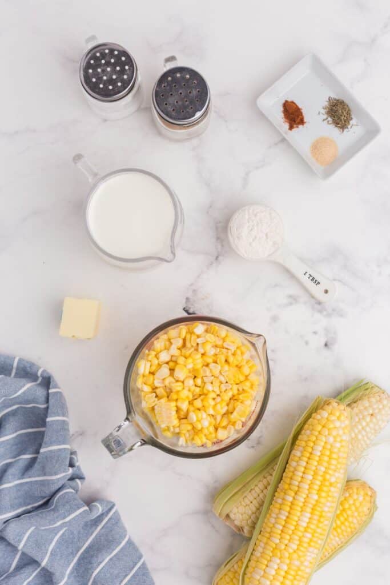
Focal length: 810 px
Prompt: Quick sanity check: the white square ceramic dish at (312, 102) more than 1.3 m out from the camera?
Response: nope

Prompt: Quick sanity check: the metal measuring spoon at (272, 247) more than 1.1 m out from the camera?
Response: nope

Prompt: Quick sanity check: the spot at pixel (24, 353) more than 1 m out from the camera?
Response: nope

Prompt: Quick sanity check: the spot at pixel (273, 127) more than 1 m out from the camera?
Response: nope

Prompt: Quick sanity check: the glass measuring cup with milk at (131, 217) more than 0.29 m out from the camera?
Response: yep

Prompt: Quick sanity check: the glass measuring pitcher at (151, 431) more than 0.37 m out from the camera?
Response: yep

